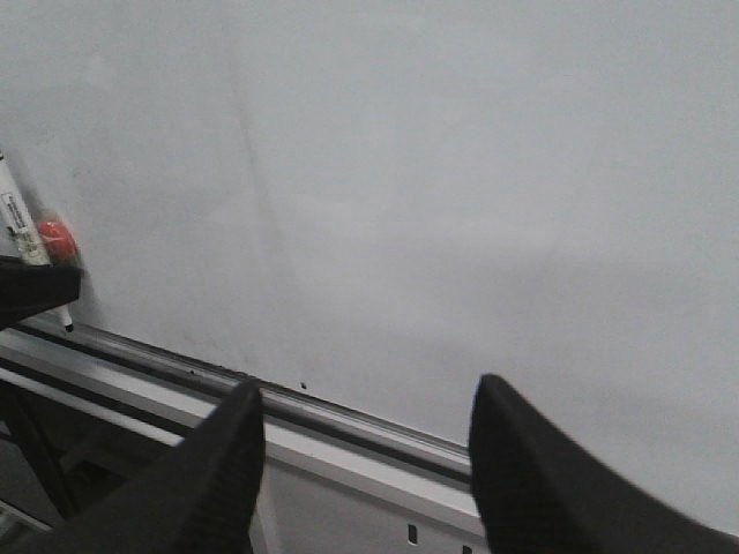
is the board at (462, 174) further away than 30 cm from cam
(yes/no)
no

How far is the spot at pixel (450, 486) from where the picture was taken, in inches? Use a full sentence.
Relative to the camera, the spot at pixel (450, 486) sits at a depth of 14.9 in.

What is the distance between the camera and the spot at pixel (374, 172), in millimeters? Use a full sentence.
From where the picture was taken, the spot at pixel (374, 172) is about 266 mm away.

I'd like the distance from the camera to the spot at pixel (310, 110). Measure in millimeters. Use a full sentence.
In camera coordinates, the spot at pixel (310, 110) has a depth of 262 mm.

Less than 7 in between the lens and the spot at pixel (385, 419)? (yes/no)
no

